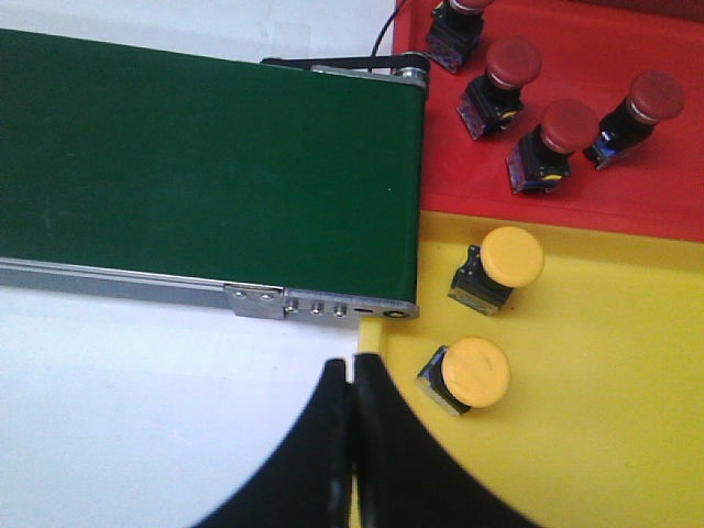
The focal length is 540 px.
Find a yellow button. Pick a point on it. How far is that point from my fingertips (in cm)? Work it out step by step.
Where the fingertips would meet: pixel (362, 400), depth ~ 11.7 cm
Yellow button: pixel (475, 365), depth ~ 29.7 cm
Forward = object depth - fingertip depth = 29.7 - 11.7 = 18.0 cm
Right of the fingertips ~ 6.7 cm
Down from the fingertips ~ 3.1 cm
Straight-line distance = sqrt(forward**2 + right**2 + down**2) = sqrt(18.0**2 + 6.7**2 + 3.1**2) = 19.5 cm
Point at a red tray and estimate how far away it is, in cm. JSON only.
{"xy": [595, 46], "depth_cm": 47.6}
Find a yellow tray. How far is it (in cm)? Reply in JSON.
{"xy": [590, 442], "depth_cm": 36.1}
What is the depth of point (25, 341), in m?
0.352
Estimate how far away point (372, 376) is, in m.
0.101
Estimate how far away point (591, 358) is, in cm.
38.1
